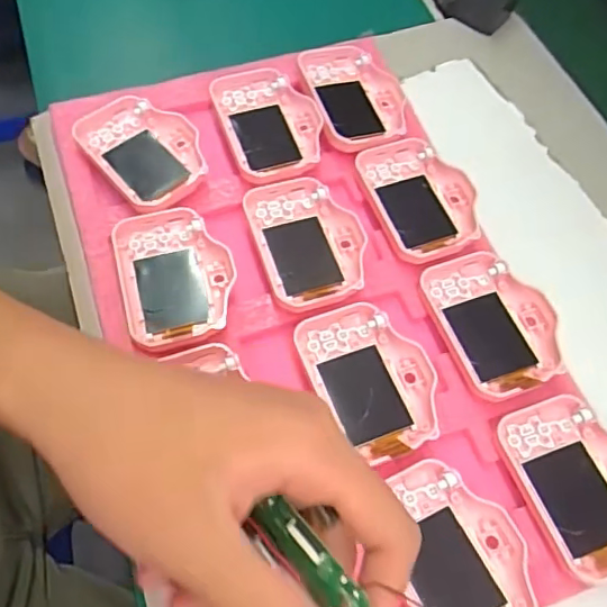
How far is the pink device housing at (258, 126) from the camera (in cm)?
40.4
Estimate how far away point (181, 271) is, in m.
0.346
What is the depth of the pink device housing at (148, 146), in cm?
39.0
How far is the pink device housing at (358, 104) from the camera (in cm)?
42.0
